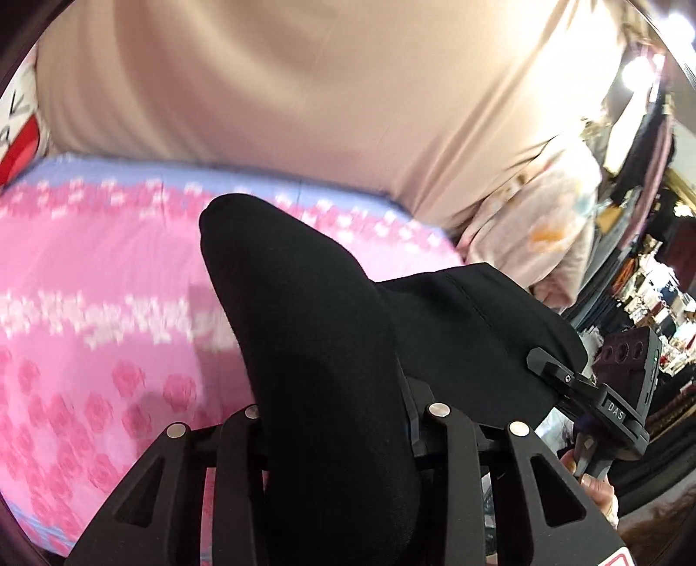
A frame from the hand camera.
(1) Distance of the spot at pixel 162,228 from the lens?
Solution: Roughly 336 millimetres from the viewpoint.
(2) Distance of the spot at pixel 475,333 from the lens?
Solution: Roughly 164 millimetres from the viewpoint.
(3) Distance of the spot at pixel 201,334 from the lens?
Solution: Roughly 266 millimetres from the viewpoint.
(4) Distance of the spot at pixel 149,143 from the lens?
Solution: Roughly 369 millimetres from the viewpoint.
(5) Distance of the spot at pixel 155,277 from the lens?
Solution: Roughly 279 millimetres from the viewpoint.
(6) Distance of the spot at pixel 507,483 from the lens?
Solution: Roughly 49 millimetres from the viewpoint.
